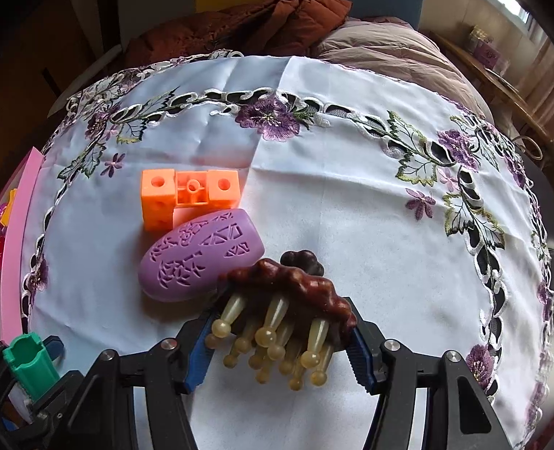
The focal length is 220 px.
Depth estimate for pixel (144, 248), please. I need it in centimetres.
around 13.0 cm
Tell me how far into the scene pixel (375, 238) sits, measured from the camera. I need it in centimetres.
around 13.6 cm
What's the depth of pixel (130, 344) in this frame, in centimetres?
around 10.3 cm
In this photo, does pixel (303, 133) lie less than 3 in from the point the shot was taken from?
no
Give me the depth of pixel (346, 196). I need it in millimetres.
around 148 mm
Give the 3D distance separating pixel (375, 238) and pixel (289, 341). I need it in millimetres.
around 88 mm
